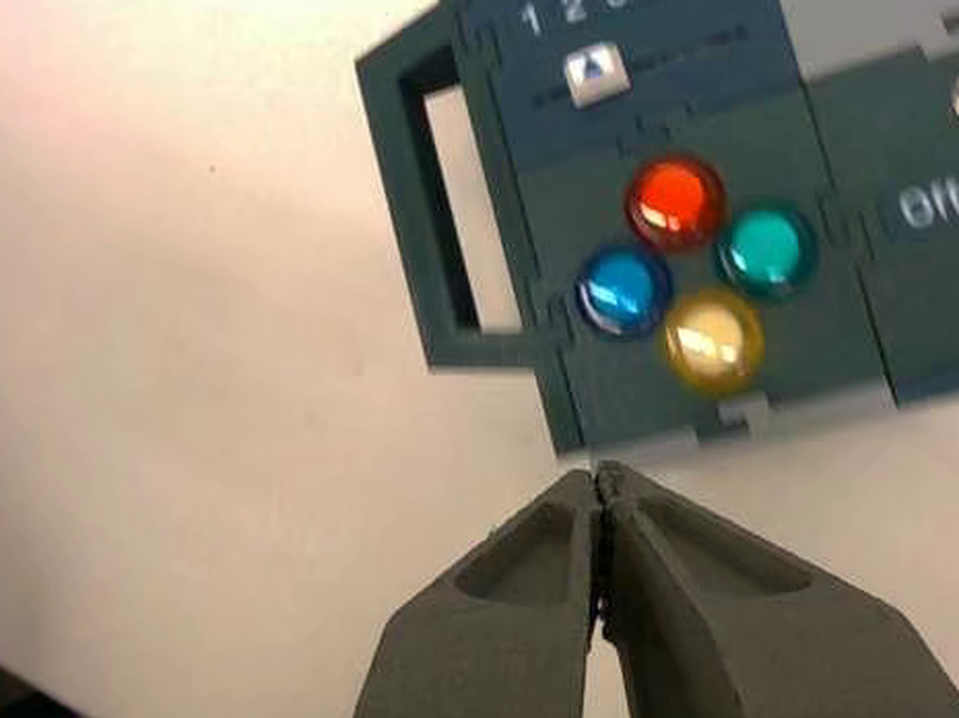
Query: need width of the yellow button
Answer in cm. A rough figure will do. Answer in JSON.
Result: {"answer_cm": 3}
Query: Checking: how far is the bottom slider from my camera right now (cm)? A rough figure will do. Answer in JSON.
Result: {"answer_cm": 28}
